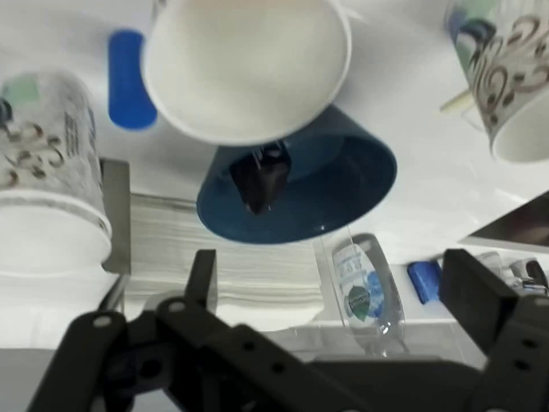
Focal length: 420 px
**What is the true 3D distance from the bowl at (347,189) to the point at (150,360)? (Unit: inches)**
13.6 in

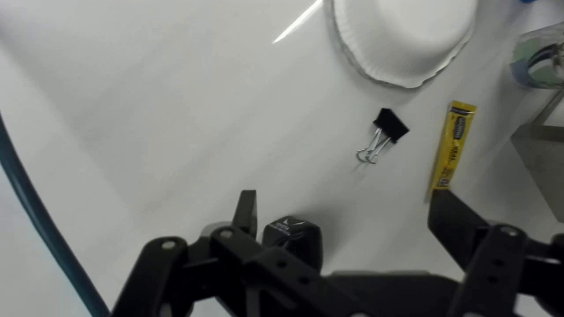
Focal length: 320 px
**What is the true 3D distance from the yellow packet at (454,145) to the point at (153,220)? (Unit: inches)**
12.4 in

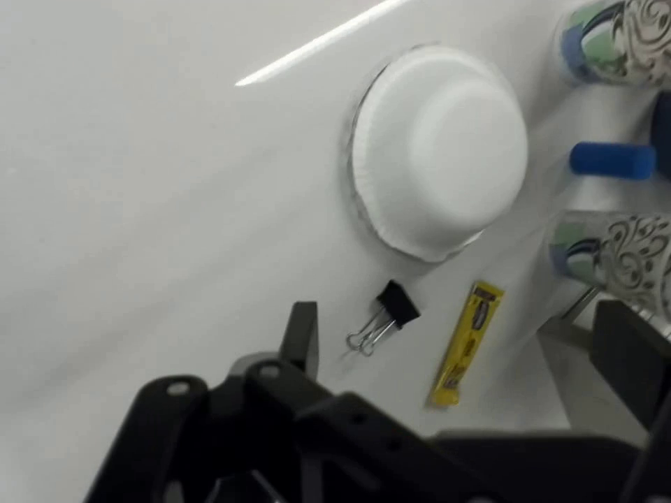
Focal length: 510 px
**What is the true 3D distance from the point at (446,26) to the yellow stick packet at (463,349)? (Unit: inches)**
9.7 in

